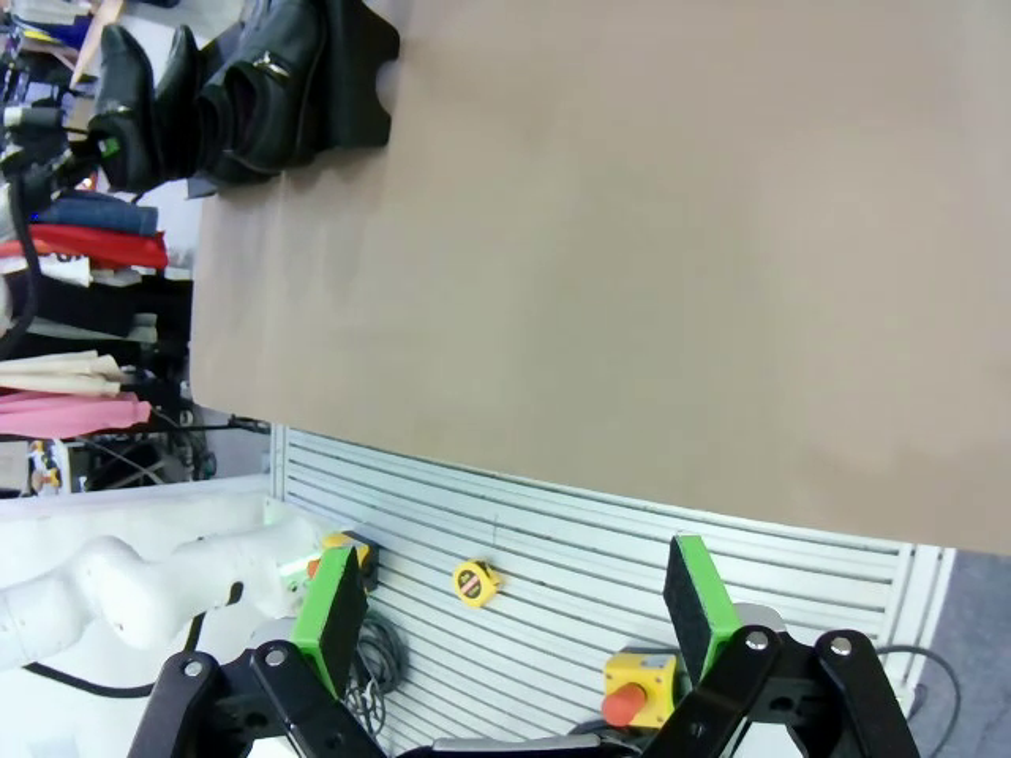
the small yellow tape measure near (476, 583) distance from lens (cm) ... 71.2
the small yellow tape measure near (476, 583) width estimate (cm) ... 5.8
